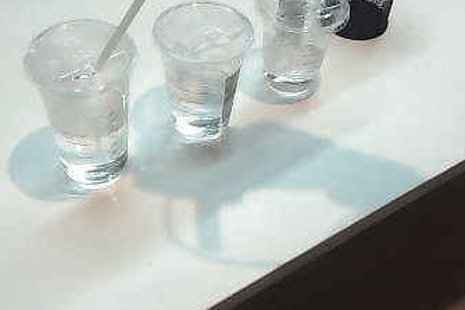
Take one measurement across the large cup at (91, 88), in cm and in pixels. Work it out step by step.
Actual size: about 15.5 cm
Edge pixels: (66, 21), (121, 168)
Size in pixels = sqrt((121 - 66)^2 + (168 - 21)^2) = 157 px
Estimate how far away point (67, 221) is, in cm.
59.8
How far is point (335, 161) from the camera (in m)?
0.650
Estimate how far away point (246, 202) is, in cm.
61.5
